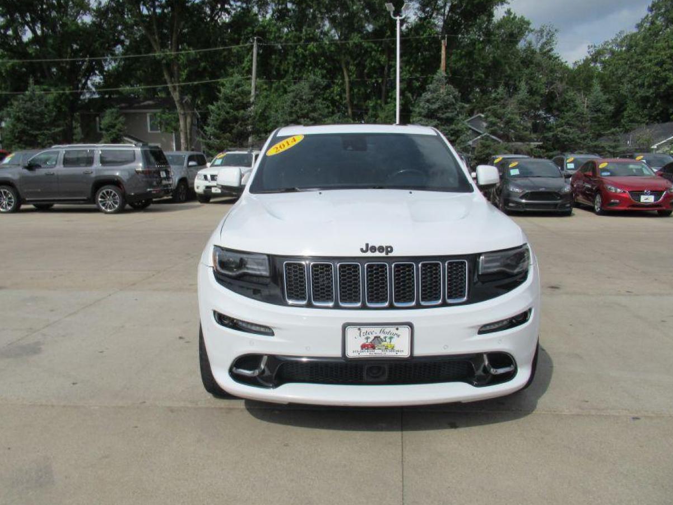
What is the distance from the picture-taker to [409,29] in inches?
1940

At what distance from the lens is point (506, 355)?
130 inches

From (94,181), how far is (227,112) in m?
18.7

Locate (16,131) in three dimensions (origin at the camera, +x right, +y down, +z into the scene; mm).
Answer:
(-20572, -7778, 40033)

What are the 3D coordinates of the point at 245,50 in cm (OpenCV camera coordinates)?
(-700, -1560, 4802)

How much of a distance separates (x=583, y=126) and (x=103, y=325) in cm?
4438

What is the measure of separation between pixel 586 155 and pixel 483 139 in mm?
15528

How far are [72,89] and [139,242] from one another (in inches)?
1684

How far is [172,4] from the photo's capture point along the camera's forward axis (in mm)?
44262

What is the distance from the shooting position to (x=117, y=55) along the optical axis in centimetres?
4845

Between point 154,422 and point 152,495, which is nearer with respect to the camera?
point 152,495

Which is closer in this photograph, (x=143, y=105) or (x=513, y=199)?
(x=513, y=199)

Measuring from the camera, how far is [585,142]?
43932 mm

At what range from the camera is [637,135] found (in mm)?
50919

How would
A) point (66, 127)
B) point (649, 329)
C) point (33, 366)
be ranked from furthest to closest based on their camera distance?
point (66, 127), point (649, 329), point (33, 366)

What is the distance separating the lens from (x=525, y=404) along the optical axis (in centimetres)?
388

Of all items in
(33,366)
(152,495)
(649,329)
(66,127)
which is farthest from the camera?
(66,127)

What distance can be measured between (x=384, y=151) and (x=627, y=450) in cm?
271

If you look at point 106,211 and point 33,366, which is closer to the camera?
point 33,366

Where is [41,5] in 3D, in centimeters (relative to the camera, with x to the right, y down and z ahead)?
(-2140, -1787, 4526)

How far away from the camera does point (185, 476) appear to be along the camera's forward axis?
3044mm

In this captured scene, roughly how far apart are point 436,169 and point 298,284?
196cm

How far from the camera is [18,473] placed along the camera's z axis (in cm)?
308
